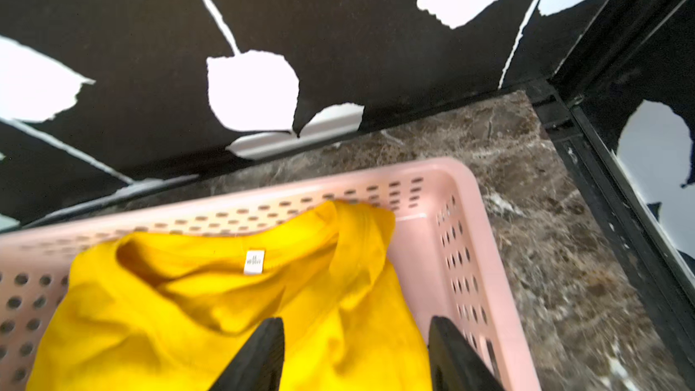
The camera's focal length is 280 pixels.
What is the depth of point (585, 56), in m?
0.255
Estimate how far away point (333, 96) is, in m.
0.244
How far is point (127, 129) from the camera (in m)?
0.225
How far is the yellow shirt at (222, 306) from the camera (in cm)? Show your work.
Actual size ≈ 24.0 cm
Endpoints: (59, 306), (406, 306)
Apparent size = 406 - 59 = 347 px
Depth = focal length * actual size / apparent size = 280 * 24.0 / 347 = 19.4 cm
